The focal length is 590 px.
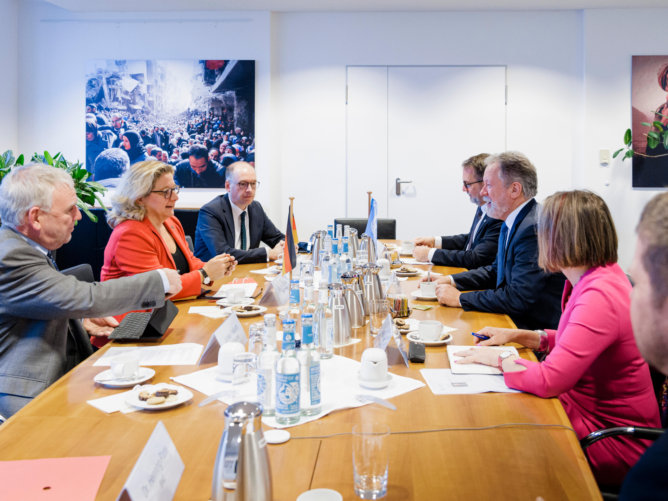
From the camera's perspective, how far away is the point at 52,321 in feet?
6.35

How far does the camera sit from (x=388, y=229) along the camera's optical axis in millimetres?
5655

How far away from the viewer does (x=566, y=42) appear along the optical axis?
21.2ft

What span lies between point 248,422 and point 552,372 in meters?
0.93

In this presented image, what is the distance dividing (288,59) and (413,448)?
5925mm

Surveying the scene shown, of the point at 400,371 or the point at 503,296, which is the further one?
the point at 503,296

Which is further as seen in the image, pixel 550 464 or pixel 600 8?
pixel 600 8

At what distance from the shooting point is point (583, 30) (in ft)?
20.9

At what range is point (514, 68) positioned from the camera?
6503mm

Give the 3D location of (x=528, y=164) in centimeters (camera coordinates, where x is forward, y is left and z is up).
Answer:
(298, -97, 43)

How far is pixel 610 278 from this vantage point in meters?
1.68

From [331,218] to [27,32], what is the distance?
3.97 metres

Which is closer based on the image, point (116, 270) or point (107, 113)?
point (116, 270)

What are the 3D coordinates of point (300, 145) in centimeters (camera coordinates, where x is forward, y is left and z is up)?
(666, 38, 118)

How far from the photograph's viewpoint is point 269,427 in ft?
4.44

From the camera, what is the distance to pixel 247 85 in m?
6.44

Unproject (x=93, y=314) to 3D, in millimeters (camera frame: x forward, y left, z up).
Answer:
(1957, 810, -217)

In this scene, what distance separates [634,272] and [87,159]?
259 inches

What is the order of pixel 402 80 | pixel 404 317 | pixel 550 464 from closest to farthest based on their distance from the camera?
1. pixel 550 464
2. pixel 404 317
3. pixel 402 80

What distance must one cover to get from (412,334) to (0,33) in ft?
20.1

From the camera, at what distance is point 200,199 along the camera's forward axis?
6.56m

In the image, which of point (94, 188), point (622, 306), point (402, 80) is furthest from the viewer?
point (402, 80)

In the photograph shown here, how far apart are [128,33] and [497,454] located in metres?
6.45
